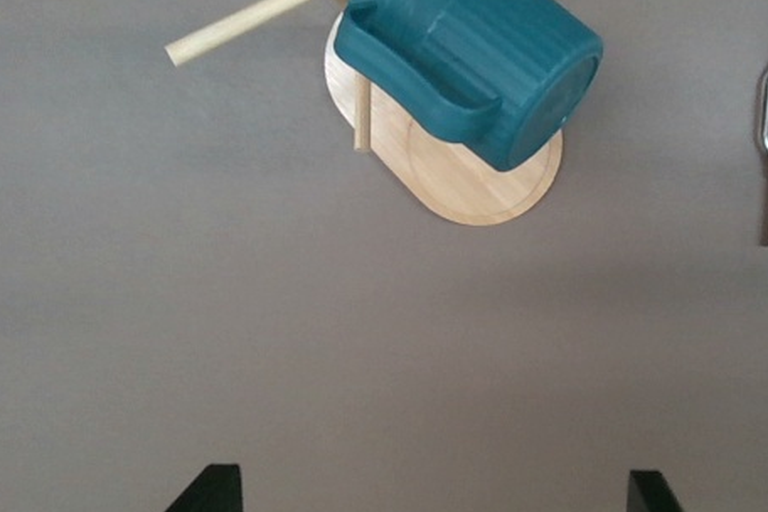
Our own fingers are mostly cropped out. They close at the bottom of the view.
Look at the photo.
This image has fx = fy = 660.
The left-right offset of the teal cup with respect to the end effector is 7 millimeters right.
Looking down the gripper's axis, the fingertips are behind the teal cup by 117 millimeters.
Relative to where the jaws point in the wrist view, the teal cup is 139 millimeters up.
